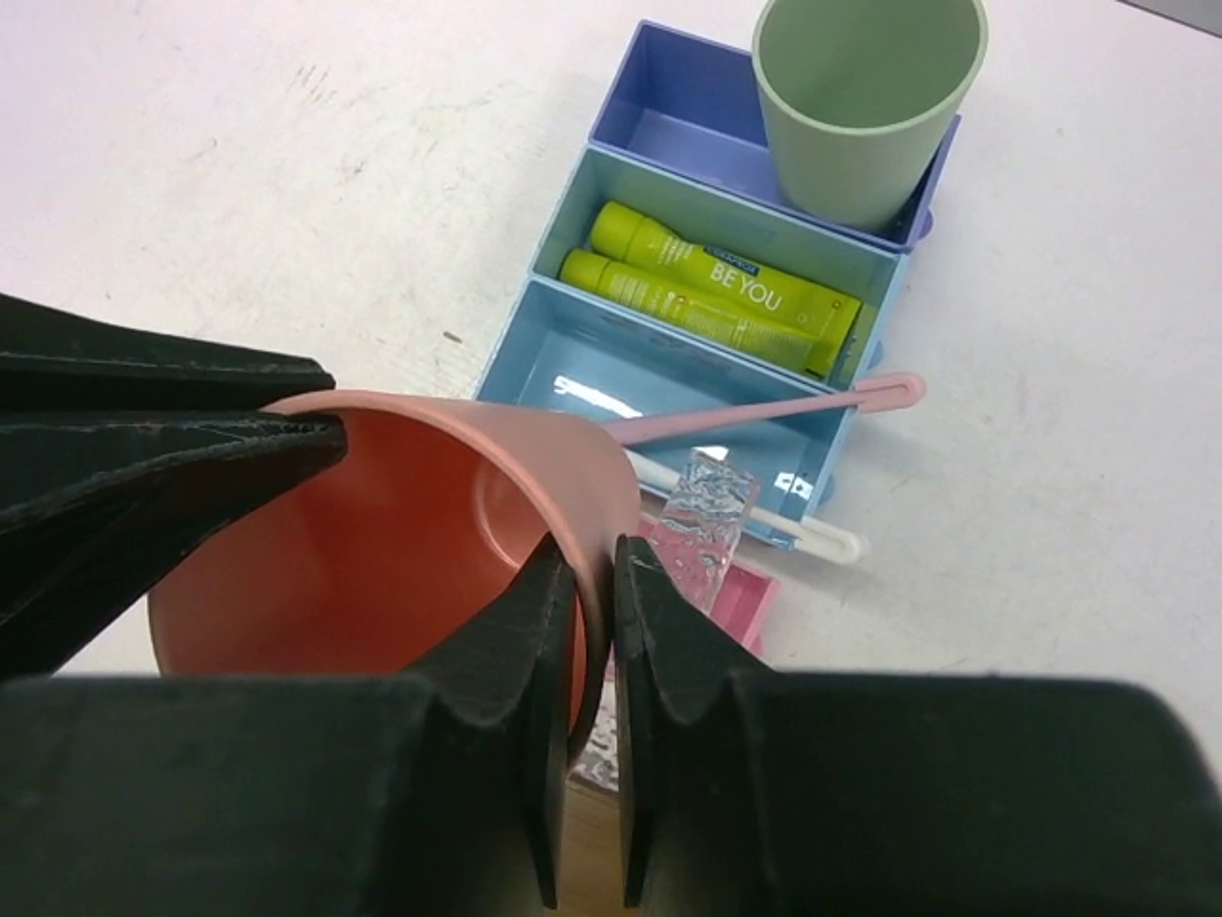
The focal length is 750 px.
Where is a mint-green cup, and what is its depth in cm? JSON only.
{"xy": [867, 96], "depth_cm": 36.1}
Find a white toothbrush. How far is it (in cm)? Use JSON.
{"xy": [793, 528], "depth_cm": 33.0}
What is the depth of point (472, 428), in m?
0.13
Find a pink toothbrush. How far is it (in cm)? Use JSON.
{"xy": [764, 413], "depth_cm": 35.5}
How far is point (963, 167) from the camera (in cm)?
43.3
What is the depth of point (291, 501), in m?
0.17
